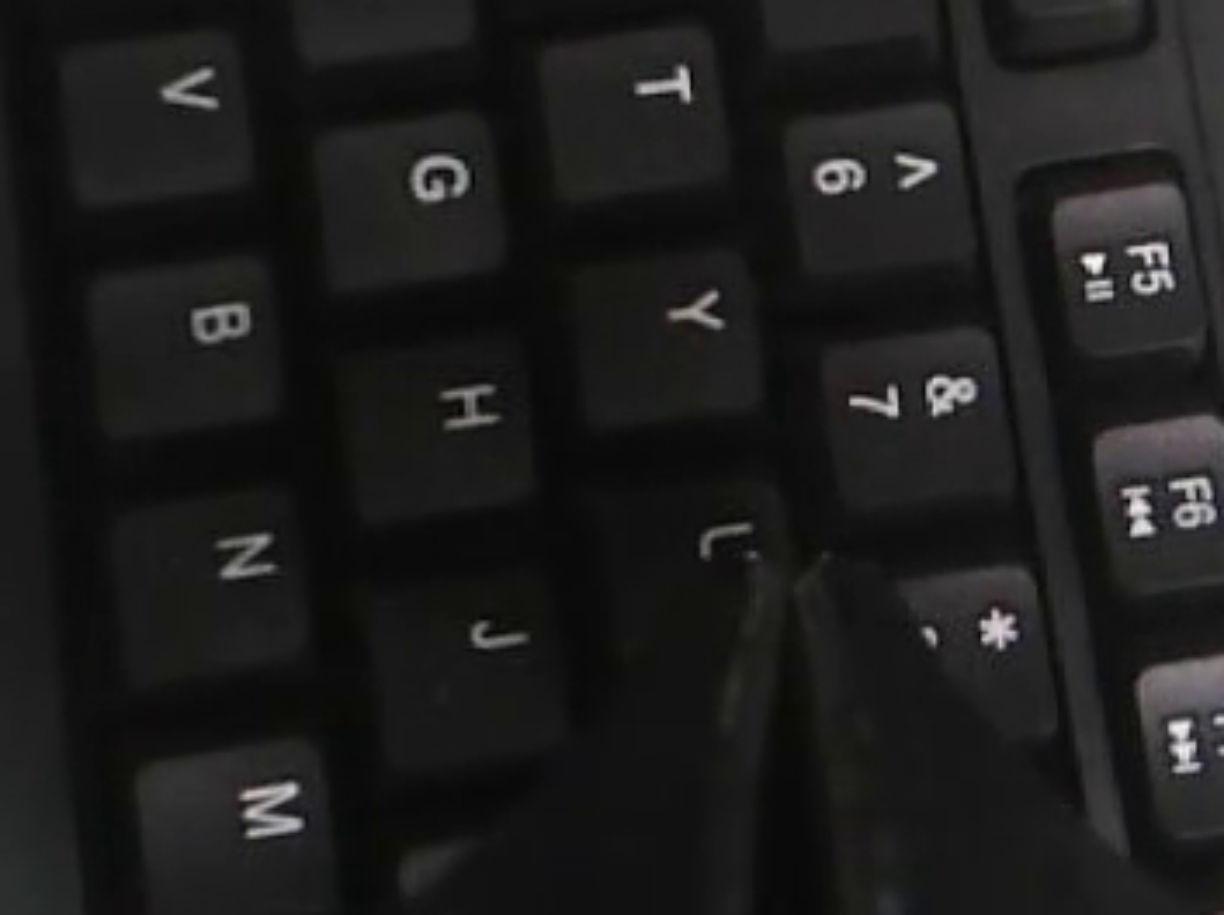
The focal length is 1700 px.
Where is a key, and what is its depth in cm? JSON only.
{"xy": [185, 337], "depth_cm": 13.4}
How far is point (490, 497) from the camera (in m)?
0.133
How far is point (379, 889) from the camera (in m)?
0.130
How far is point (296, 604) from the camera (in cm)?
13.1
